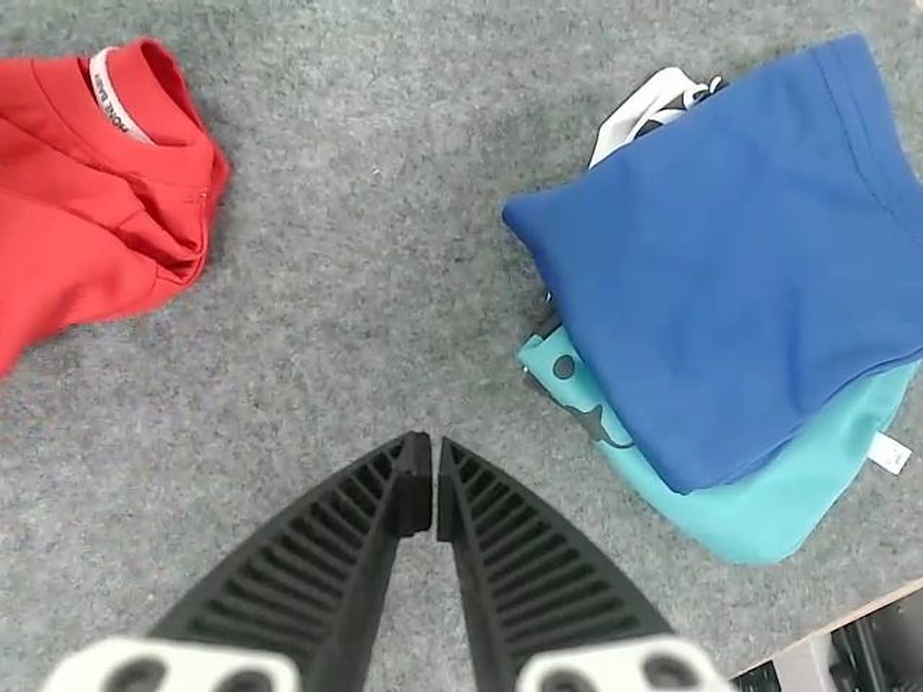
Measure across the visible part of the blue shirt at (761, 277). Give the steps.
Real span: about 12.9 cm
Endpoints: (679, 121), (827, 402)
Span in the image = sqrt((827 - 679)^2 + (402 - 121)^2) = 318 px
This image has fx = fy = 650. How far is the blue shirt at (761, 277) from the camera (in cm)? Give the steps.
Depth = focal length * real span / span in the image = 650 * 12.9 / 318 = 26.4 cm
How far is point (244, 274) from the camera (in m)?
0.28
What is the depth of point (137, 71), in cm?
24.5
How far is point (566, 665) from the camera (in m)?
0.07
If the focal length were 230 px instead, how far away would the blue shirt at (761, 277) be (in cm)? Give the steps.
Depth = focal length * real span / span in the image = 230 * 12.9 / 318 = 9.3 cm
